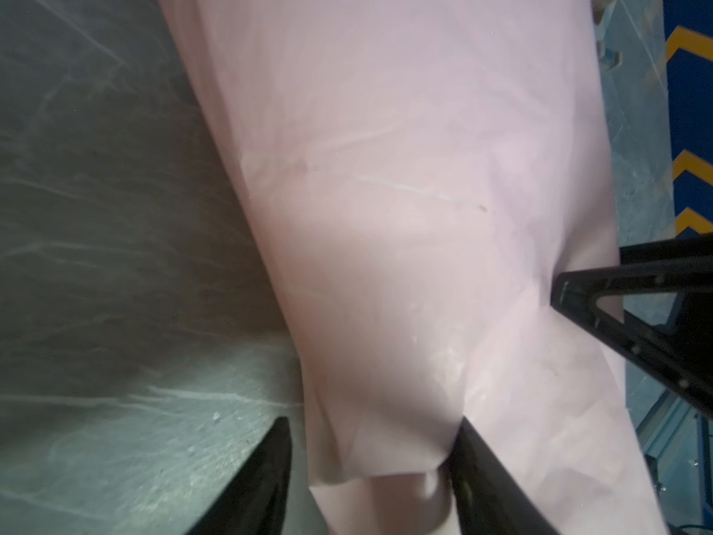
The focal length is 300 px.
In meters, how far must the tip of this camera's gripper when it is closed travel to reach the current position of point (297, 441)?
0.073

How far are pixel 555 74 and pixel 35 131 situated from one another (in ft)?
0.574

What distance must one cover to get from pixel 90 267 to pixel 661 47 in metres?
0.635

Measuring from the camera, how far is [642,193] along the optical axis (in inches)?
13.97

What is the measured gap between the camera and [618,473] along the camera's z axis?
0.462ft

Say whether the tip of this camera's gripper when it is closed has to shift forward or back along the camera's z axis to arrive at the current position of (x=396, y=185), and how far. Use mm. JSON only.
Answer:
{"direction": "back", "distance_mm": 30}

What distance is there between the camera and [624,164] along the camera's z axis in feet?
1.070

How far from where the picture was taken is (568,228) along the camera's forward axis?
0.367 feet

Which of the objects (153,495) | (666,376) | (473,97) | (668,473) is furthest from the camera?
(668,473)

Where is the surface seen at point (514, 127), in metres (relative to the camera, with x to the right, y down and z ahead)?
(0.047, -0.039, 0.086)

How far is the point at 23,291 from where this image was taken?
10.6cm

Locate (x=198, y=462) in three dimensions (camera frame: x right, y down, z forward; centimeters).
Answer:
(-6.6, 7.7, 13.2)

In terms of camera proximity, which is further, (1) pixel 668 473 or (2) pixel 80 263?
(1) pixel 668 473

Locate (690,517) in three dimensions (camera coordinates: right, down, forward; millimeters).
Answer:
(555, 387, 476)

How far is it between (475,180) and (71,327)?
0.142 meters

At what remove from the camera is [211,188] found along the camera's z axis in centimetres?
13.0

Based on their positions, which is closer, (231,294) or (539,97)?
(539,97)

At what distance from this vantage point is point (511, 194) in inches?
3.57

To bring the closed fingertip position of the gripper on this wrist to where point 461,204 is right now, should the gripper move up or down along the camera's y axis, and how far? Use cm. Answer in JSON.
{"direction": "up", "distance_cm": 6.4}

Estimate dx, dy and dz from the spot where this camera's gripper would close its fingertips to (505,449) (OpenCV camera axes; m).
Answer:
(0.055, 0.017, 0.021)

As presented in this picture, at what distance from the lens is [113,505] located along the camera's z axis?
11.9cm

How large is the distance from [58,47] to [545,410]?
0.738ft

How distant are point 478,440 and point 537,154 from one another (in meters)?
0.083

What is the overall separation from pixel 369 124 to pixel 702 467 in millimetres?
813

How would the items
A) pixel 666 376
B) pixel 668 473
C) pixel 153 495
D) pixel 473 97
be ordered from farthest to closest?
pixel 668 473 → pixel 153 495 → pixel 666 376 → pixel 473 97

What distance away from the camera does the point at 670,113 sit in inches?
17.07
